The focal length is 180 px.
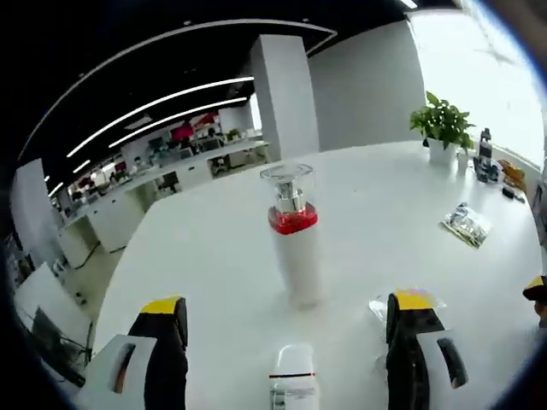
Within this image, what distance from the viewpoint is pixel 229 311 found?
0.697ft

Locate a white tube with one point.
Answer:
[293,386]

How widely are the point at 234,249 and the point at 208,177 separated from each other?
2188 millimetres

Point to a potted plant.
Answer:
(442, 128)

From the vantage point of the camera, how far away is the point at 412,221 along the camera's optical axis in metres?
0.311

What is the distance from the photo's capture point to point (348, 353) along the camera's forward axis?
0.461 ft

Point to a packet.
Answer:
[466,224]

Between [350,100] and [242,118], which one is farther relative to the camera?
[242,118]

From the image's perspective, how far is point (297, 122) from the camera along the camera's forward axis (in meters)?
2.748

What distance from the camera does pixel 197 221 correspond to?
1.524 ft

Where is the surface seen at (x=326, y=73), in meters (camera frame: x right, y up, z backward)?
(0.841, 2.731, -2.621)

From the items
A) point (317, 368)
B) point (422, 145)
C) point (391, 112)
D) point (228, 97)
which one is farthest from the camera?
point (228, 97)

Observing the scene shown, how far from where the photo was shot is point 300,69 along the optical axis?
90.69 inches

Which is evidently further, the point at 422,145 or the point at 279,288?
the point at 422,145

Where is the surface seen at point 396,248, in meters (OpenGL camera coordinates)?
(0.193, -0.054, -0.261)

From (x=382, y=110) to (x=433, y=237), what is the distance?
2665mm

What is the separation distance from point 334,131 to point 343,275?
11.629 feet

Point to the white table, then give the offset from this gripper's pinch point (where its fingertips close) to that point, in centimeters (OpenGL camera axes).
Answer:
[214,248], offset (-13.4, -1.6, -21.7)

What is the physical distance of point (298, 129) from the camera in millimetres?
2806

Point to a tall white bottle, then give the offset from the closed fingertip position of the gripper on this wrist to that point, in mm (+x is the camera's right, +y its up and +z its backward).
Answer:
(296, 248), offset (14, 23, -23)

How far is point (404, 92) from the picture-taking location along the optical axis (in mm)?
1554

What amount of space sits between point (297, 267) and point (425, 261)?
224 mm
